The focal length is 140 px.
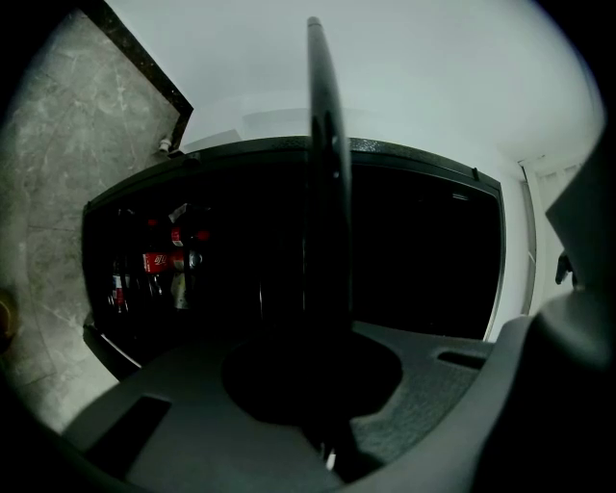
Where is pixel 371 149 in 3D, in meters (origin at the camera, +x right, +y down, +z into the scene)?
(0.069, -0.105, 0.135)

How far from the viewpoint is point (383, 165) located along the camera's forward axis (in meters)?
0.137

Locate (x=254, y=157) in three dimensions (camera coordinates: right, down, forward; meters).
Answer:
(-0.056, -0.092, 0.134)

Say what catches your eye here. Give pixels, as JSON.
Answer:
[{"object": "fridge", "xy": [423, 260]}]

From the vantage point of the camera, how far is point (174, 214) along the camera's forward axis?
218 mm

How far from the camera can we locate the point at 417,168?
0.451 feet

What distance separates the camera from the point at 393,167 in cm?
13.8

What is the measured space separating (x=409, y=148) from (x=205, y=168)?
24.1cm

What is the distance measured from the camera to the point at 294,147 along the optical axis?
0.133 m

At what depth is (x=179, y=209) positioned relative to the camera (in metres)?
0.211

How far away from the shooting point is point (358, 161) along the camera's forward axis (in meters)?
0.137

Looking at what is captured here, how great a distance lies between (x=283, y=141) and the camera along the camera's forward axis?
5.22 inches
